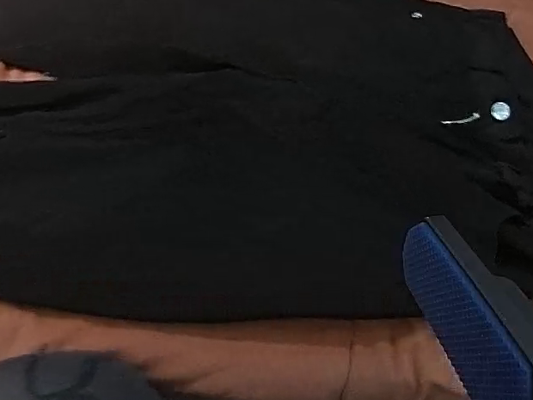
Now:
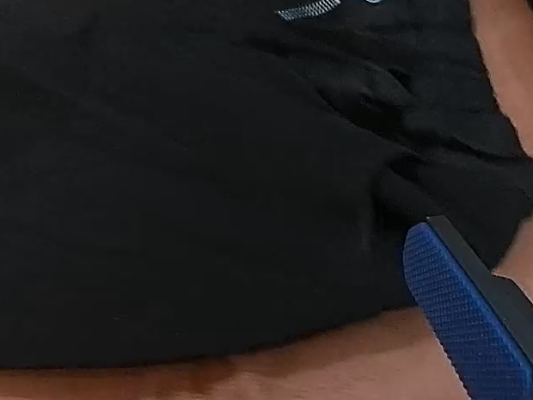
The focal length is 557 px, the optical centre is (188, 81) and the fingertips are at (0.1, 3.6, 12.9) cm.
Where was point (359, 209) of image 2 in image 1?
[492, 243]
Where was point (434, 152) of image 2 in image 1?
[532, 220]
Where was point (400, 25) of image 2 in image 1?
[516, 138]
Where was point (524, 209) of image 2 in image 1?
out of view
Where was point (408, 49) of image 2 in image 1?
[519, 155]
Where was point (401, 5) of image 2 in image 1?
[517, 125]
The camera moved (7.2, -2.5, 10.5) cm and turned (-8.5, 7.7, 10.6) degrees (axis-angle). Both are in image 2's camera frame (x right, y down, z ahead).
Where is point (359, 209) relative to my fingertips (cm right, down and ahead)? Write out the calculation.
Same point in image 1: (492, 243)
Lens distortion: too large to triangulate
Depth ≈ 19.7 cm
Right of the camera ≈ 6.4 cm
Down from the camera ≈ 4.8 cm
From the fingertips = (right, down, depth) − fingertips = (6.4, 4.8, 19.7) − (0.1, 3.6, 12.9) = (6.3, 1.2, 6.8) cm
Is that point where the fingertips would close? no
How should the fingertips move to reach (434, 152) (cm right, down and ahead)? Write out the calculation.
Same point in image 1: (532, 220)
Lens distortion: too large to triangulate
Depth ≈ 20.8 cm
Right of the camera ≈ 9.9 cm
Down from the camera ≈ 2.9 cm
From the fingertips = (right, down, depth) − fingertips = (9.9, 2.9, 20.8) − (0.1, 3.6, 12.9) = (9.8, -0.7, 7.9) cm
Is that point where the fingertips would close? no
